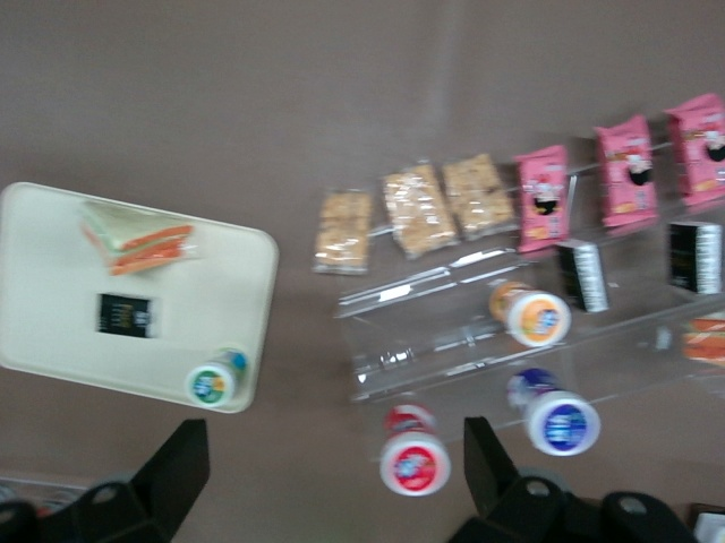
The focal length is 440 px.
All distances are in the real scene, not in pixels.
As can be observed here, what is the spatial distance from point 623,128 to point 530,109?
0.377ft

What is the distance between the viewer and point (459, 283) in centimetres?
60.1

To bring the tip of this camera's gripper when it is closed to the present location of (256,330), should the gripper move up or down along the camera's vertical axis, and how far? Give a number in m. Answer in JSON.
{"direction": "down", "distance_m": 0.030}

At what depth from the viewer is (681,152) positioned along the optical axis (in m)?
0.521

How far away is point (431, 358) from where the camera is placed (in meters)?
0.615

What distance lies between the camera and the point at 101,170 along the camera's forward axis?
1.944 feet

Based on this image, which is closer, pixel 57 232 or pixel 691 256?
pixel 691 256

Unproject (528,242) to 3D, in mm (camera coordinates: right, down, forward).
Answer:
(198, -36, 536)

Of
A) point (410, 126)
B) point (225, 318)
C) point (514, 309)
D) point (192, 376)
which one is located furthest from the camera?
point (225, 318)

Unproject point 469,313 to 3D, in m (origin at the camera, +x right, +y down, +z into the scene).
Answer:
(0.141, 0.058, 0.606)

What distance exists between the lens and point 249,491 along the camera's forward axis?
0.647 m

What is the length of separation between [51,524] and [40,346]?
0.668 meters

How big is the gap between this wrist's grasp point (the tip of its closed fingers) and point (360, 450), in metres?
0.525

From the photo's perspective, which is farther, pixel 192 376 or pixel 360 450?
pixel 360 450

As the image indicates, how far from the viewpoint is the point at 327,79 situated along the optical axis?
572 mm

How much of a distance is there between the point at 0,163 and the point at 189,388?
0.412 meters

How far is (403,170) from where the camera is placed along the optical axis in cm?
58.5

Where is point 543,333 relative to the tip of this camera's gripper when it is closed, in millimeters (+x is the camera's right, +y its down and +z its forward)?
(186, 8, 281)

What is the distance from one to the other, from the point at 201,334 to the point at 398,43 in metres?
0.478

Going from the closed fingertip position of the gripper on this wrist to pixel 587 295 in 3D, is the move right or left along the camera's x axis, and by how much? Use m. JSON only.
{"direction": "right", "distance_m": 0.242}

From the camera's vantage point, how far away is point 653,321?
1.957ft

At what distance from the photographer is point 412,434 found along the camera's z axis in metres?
0.402

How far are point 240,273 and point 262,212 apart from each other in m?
0.090

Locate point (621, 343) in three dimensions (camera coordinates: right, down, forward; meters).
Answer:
(0.355, 0.100, 0.605)

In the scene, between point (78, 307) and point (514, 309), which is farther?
point (78, 307)

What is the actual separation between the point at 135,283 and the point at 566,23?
67.6 cm

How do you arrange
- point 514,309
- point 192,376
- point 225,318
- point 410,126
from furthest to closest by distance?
point 225,318, point 410,126, point 192,376, point 514,309
